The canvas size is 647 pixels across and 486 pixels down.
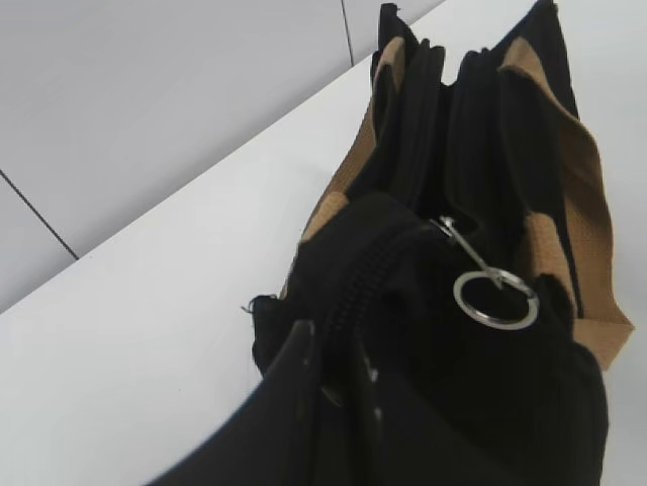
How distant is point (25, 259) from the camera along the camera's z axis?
431mm

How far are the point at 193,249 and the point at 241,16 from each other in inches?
8.80

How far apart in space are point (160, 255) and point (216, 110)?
0.166m

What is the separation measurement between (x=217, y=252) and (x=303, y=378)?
1.032ft

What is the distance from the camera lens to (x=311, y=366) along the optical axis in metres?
0.093

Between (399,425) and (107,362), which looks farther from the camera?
(107,362)

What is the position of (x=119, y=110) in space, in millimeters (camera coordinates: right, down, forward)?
(-177, -101, 428)

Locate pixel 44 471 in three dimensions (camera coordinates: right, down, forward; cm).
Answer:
(-16.9, 14.5, 29.9)

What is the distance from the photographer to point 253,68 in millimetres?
497

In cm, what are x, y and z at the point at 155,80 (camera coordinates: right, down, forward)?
(-15.0, -12.9, 43.6)

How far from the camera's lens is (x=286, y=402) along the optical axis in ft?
0.268

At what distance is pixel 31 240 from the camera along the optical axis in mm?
432

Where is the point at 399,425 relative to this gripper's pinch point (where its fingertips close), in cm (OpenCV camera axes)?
(0.9, -0.3, -4.5)

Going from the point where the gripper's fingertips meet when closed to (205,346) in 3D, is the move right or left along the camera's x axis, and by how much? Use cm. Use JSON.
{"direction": "left", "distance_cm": 8.4}

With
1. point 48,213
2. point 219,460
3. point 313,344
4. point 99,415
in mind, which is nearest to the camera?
point 219,460

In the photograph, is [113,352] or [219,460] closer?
[219,460]

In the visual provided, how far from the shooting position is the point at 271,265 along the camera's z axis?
37.4 centimetres

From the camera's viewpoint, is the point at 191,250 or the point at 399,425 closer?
the point at 399,425

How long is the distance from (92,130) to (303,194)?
7.31 inches

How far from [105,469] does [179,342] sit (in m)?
0.084

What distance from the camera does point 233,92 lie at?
494 mm

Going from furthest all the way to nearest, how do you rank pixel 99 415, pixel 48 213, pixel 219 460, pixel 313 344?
1. pixel 48 213
2. pixel 99 415
3. pixel 313 344
4. pixel 219 460

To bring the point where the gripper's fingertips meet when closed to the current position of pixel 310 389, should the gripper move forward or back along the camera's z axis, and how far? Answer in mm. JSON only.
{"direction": "back", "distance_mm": 34}

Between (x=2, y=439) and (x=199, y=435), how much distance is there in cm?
13.4

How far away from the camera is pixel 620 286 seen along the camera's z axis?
309 millimetres

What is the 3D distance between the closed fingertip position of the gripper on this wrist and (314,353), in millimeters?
24

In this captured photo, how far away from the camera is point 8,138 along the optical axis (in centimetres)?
38.1
